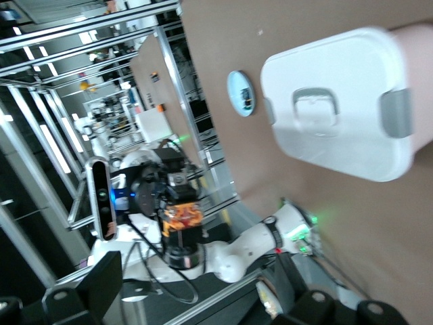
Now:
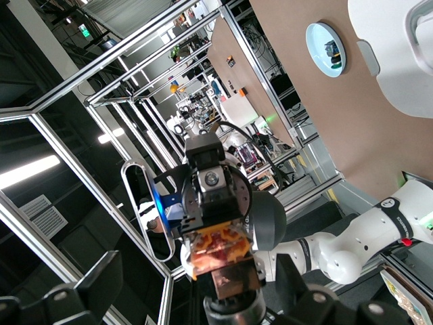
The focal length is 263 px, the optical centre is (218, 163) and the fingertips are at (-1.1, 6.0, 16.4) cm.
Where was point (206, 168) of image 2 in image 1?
[173, 172]
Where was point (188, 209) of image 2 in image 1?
[140, 201]
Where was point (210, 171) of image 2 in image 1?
[177, 174]
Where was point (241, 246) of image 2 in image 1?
[197, 218]
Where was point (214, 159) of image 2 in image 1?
[178, 167]
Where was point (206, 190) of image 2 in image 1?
[175, 185]
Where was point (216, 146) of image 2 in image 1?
[180, 159]
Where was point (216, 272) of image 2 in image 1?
[181, 231]
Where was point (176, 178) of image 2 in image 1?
[129, 177]
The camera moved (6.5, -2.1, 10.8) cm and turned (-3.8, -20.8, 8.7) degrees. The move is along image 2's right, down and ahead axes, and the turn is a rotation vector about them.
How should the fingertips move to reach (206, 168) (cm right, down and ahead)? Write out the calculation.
Same point in image 1: (173, 172)
Lens distortion: small
Without the rotation = (173, 172) rotated by (3.8, 20.8, -8.7) degrees = (270, 154)
Parallax in x = 270 − 206 = 64 px
Pixels from centre = 270 − 218 = 52 px
Depth = (focal length × move right − pixels from centre × move ahead) / parallax = (263 × 6.5 − 52 × 10.8) / 64 = (1709.5 − 561.6) / 64 = 1147.9 / 64 = 17.9 cm
Right of the camera = (x − centre x) × depth / focal length = (206 − 218) × 17.9 / 263 = -0.8 cm
Down from the camera = (y − centre y) × depth / focal length = (168 − 163) × 17.9 / 263 = 0.3 cm
From the fingertips = (right, down, depth) − fingertips = (-0.8, 0.3, 17.9) − (-1.1, 6.0, 16.4) = (0.3, -5.7, 1.5) cm
Would closing now pinch that exact spot? no
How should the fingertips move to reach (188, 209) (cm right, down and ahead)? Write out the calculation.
Same point in image 1: (140, 201)
Lens distortion: small
Without the rotation = (140, 201) rotated by (3.8, 20.8, -8.7) degrees = (243, 186)
Parallax in x = 243 − 188 = 55 px
Pixels from centre = 243 − 218 = 25 px
Depth = (focal length × move right − pixels from centre × move ahead) / parallax = (263 × 6.5 − 25 × 10.8) / 55 = (1709.5 − 270) / 55 = 1439.5 / 55 = 26.2 cm
Right of the camera = (x − centre x) × depth / focal length = (188 − 218) × 26.2 / 263 = -3.0 cm
Down from the camera = (y − centre y) × depth / focal length = (209 − 163) × 26.2 / 263 = 4.6 cm
From the fingertips = (right, down, depth) − fingertips = (-3.0, 4.6, 26.2) − (-1.1, 6.0, 16.4) = (-1.9, -1.4, 9.8) cm
Would closing now pinch that exact spot? no
